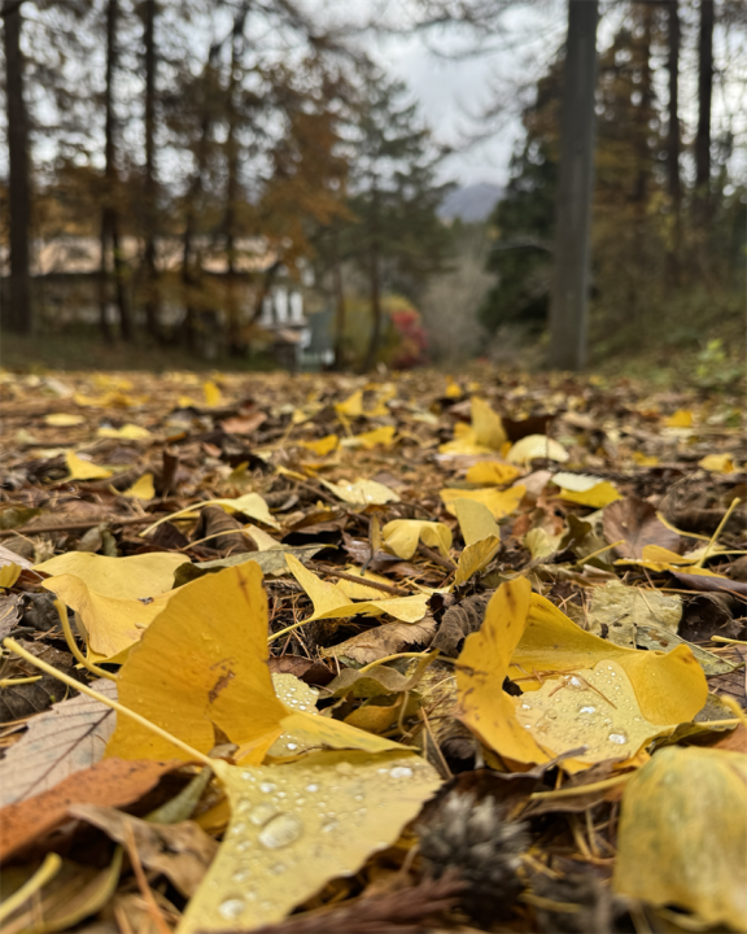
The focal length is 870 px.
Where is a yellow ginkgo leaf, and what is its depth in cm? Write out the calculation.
Position in the image: (215, 679)
Edge pixels: (140, 642), (389, 749)
Span in pixels = sqrt((389 - 140)**2 + (749 - 642)**2) = 271 px
Physical span ~ 6.0 cm
Distance = focal length * physical span / span in pixels = 870 * 6.0 / 271 = 19.3 cm
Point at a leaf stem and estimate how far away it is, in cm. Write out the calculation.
Position in the image: (717, 532)
Edge pixels: (698, 566), (738, 497)
Span in pixels = sqrt((738 - 698)**2 + (566 - 497)**2) = 80 px
Physical span ~ 3.0 cm
Distance = focal length * physical span / span in pixels = 870 * 3.0 / 80 = 32.6 cm
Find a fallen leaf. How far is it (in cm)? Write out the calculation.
Position in the image: (157, 843)
Edge pixels: (71, 804), (209, 867)
Span in pixels = sqrt((209 - 71)**2 + (867 - 804)**2) = 152 px
Physical span ~ 2.9 cm
Distance = focal length * physical span / span in pixels = 870 * 2.9 / 152 = 16.6 cm
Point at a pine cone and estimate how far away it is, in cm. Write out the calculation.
Position in the image: (476, 852)
Edge pixels: (446, 798), (509, 912)
Span in pixels = sqrt((509 - 446)**2 + (912 - 798)**2) = 130 px
Physical span ~ 2.4 cm
Distance = focal length * physical span / span in pixels = 870 * 2.4 / 130 = 16.1 cm
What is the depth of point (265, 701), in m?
0.194
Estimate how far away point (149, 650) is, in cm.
19.0
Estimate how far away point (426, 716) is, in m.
0.218
